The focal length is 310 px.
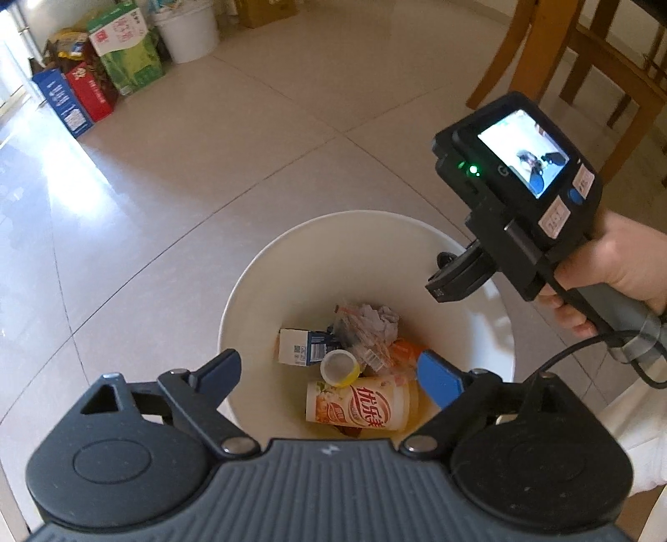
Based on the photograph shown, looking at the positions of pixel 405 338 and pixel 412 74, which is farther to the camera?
pixel 412 74

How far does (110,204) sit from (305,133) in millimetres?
527

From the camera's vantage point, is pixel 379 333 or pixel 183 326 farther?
pixel 183 326

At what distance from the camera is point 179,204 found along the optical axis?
0.609 m

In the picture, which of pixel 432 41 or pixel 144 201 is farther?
pixel 432 41

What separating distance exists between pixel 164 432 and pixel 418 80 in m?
0.955

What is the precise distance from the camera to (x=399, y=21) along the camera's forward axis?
0.880 meters

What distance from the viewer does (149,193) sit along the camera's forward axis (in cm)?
62.6

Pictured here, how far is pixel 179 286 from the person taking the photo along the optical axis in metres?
0.550

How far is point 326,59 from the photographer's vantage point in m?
0.773

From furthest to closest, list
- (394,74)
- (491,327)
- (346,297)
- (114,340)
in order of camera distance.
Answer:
(394,74), (114,340), (346,297), (491,327)

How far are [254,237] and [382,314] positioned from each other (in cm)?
29.4

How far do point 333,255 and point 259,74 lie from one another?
766 millimetres

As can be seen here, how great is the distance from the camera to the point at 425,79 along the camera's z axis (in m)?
0.734

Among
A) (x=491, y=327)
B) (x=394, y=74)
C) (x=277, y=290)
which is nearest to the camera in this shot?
(x=491, y=327)

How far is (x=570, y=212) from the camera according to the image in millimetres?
111

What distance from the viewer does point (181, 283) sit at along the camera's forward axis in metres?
0.552

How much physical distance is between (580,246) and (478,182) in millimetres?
65

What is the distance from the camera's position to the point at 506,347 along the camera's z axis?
0.757 feet

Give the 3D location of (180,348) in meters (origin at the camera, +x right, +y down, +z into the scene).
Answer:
(-0.284, 0.124, 0.514)

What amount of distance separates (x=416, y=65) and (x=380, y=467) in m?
1.029

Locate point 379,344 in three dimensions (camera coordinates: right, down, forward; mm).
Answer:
(59, 82, 396)

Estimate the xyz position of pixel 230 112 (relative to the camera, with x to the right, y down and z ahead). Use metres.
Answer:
(-0.273, -0.445, 0.698)
